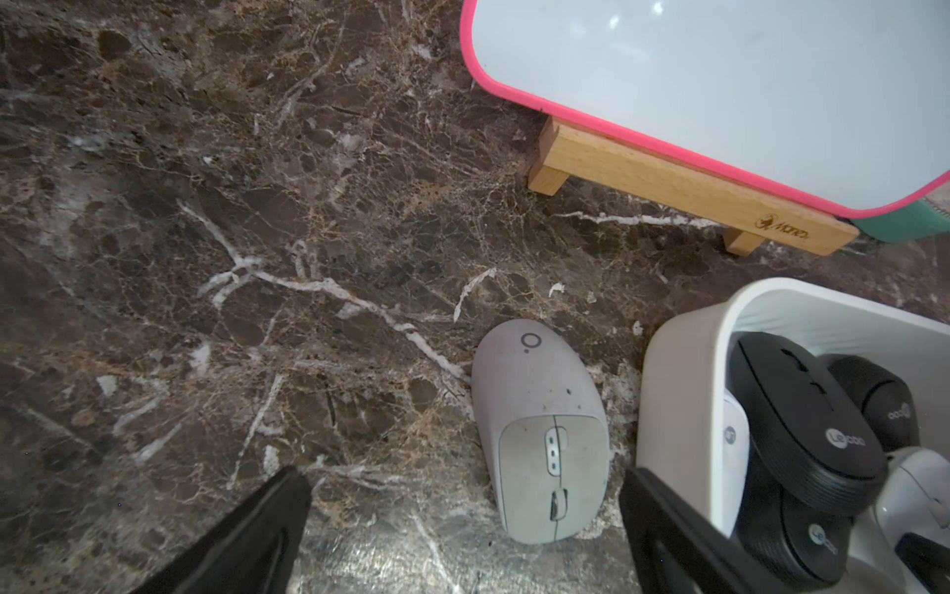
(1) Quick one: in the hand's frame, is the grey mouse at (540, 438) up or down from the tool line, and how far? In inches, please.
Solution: Down 1.5 inches
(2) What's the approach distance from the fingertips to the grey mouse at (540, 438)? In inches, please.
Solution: 1.9 inches
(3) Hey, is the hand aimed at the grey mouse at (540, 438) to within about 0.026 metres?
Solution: No
